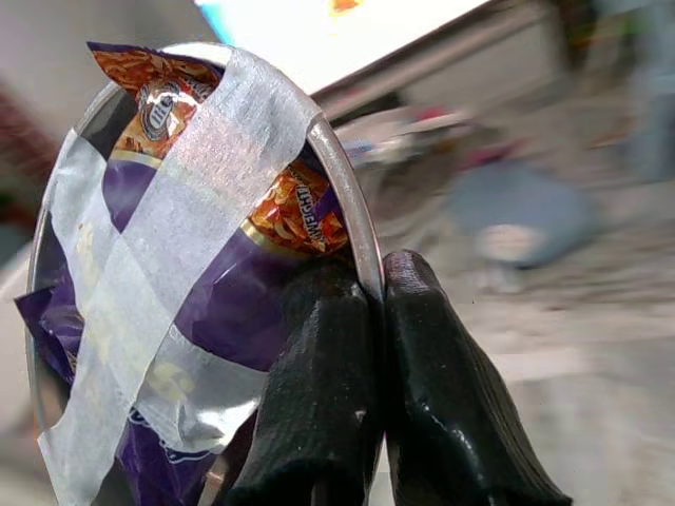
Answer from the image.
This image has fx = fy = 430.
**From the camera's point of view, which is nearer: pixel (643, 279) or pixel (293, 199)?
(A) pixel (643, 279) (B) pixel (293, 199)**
B

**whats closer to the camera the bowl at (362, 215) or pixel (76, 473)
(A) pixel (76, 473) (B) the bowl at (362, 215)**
B

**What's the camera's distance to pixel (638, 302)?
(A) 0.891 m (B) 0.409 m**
A

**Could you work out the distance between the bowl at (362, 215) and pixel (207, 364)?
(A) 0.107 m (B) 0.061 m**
B

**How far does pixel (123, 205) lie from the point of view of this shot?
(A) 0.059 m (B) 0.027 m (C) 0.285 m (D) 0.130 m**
D

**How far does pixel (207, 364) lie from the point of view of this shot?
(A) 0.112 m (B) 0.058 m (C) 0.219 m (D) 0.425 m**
A

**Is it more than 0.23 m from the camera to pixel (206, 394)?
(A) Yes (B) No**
B

